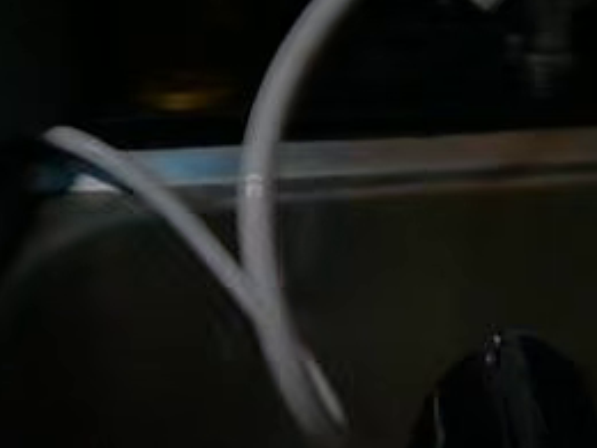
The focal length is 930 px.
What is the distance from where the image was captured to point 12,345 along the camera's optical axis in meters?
0.374

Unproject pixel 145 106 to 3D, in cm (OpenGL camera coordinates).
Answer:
(-7.4, 5.8, -46.6)

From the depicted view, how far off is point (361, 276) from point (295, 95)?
16.6 cm

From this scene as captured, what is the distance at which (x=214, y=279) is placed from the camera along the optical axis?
435 millimetres

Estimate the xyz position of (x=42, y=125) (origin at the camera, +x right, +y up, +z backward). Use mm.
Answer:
(-116, 45, -442)

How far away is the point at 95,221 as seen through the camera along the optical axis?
1.401ft

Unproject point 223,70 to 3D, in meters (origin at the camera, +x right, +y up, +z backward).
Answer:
(-0.036, 0.077, -0.470)

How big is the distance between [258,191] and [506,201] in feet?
0.621

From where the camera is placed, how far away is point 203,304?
439 millimetres

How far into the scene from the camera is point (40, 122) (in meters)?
0.441

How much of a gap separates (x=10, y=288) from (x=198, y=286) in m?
0.086

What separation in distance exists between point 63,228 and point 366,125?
151mm

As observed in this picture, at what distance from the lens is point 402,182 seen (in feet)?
1.469

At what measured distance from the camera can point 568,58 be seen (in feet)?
1.563

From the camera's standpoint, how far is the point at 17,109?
0.431 m

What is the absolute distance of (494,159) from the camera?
0.450m
